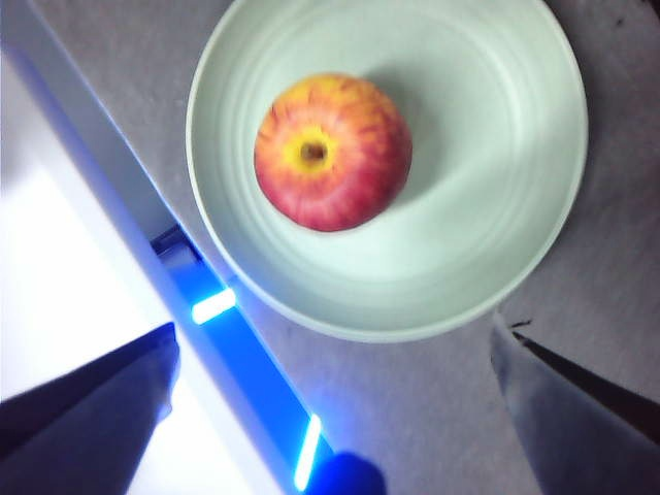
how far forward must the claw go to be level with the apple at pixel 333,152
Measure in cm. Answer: 8.1 cm
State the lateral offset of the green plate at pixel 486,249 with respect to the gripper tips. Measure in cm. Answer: Right 8.0 cm
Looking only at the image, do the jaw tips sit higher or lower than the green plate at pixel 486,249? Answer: Lower
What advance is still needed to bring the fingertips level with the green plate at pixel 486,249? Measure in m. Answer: 0.116 m
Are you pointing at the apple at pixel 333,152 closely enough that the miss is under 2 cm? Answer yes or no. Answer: No
